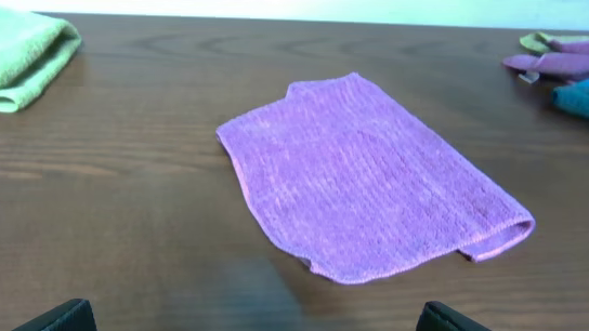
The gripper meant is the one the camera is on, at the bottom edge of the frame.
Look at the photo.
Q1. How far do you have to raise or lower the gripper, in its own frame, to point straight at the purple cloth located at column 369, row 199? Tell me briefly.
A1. Shift 6.7cm down.

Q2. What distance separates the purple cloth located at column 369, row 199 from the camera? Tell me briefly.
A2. About 30.9cm.

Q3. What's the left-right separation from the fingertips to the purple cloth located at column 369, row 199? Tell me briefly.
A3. 10.3cm right, roughly.

